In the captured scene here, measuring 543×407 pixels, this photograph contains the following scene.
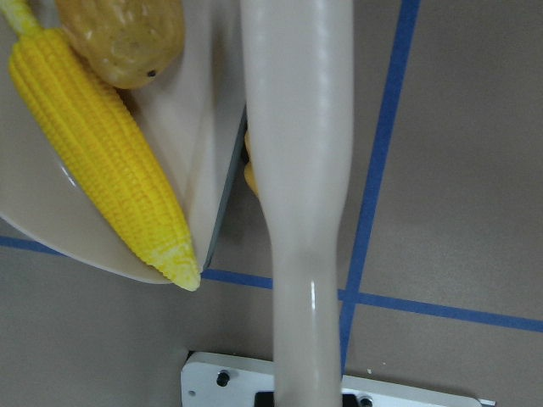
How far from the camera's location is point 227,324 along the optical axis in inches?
12.99

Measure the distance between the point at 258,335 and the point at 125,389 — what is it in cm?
15.8

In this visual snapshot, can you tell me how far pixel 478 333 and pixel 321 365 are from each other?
8.87 inches

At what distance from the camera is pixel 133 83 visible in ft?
0.719

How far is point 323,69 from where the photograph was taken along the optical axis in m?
0.121

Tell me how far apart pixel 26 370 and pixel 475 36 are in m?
0.481

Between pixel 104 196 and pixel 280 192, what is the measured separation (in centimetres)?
15.0

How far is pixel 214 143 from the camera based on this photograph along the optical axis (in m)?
0.250

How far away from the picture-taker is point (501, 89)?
9.02 inches

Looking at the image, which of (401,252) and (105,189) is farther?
(401,252)

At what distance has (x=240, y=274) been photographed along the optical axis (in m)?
0.309

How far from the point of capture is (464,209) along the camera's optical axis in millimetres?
260

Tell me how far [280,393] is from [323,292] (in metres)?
0.035

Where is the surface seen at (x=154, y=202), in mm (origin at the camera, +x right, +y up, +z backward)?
(-70, 0, -235)

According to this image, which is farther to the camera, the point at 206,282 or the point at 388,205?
the point at 206,282

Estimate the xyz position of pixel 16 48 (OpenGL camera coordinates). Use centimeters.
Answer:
(-14.3, 8.6, -21.9)

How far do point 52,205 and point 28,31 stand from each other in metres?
0.109

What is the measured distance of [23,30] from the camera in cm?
22.3

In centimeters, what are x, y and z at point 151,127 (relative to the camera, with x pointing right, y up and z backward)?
(-8.0, 4.9, -25.8)

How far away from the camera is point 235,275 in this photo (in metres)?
0.310

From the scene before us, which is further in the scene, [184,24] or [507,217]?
[507,217]

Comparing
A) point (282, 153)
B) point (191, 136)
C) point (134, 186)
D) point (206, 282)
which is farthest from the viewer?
point (206, 282)

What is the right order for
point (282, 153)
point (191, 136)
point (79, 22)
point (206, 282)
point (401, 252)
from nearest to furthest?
point (282, 153) → point (79, 22) → point (191, 136) → point (401, 252) → point (206, 282)
